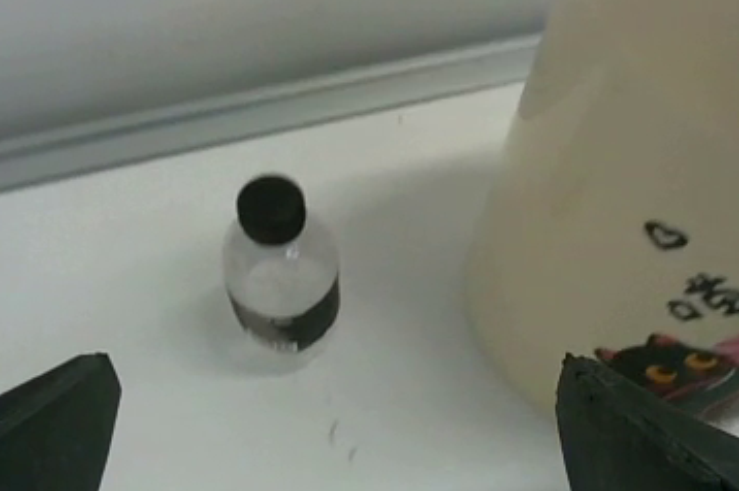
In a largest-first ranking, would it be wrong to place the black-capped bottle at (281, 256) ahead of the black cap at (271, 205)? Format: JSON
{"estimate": "no"}
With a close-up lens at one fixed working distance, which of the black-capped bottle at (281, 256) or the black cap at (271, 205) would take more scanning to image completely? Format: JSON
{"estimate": "the black-capped bottle"}
